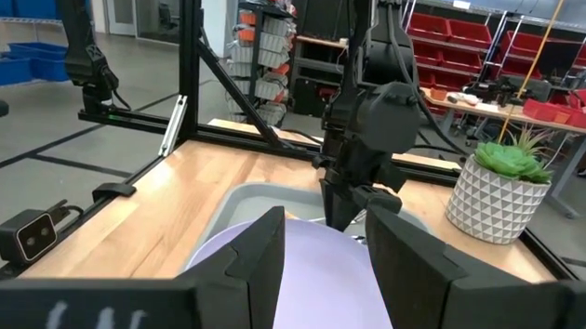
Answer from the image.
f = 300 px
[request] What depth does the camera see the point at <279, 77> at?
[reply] Around 3.101 m.
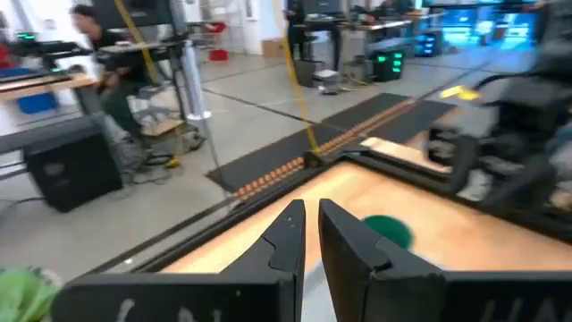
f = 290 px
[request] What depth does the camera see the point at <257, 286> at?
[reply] Around 0.035 m.
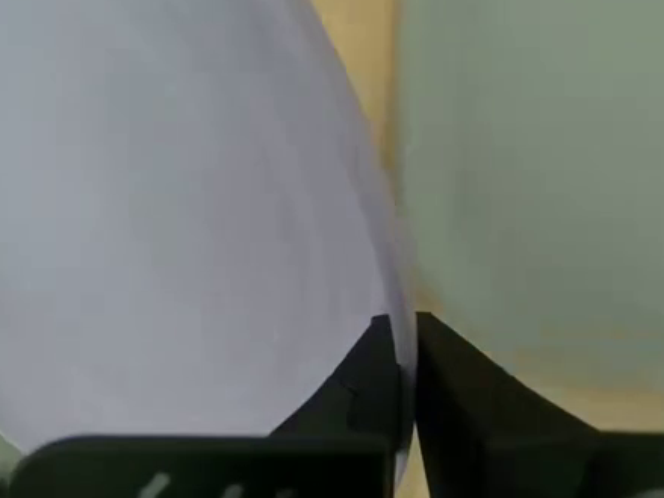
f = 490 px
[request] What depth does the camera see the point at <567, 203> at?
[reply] Around 0.202 m.
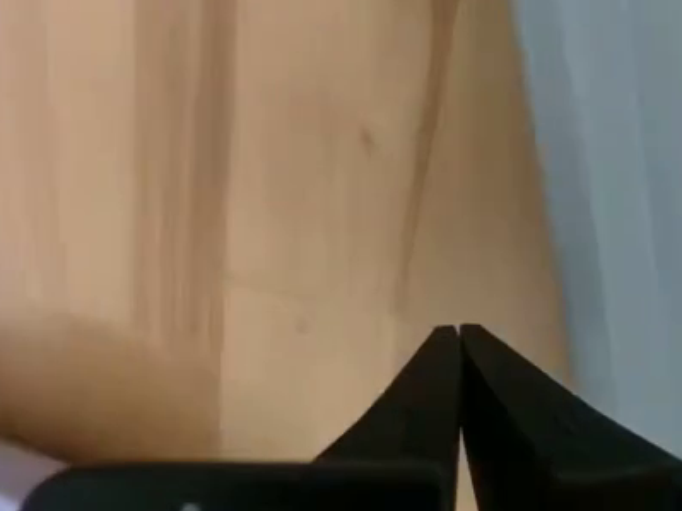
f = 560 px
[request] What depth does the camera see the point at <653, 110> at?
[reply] Around 0.107 m.
